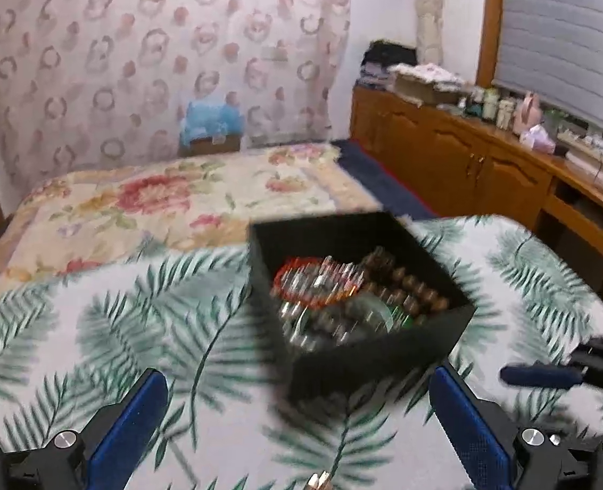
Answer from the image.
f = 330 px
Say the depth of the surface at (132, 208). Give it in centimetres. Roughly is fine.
Its depth is about 96 centimetres.
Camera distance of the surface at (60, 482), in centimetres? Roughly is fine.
Somewhere near 4 centimetres.
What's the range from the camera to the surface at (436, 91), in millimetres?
1490 millimetres, roughly.
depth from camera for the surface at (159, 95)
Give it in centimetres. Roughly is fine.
It's about 169 centimetres away.
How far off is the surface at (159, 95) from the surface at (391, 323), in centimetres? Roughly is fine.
It's about 197 centimetres.
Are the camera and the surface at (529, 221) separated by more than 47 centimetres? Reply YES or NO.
YES
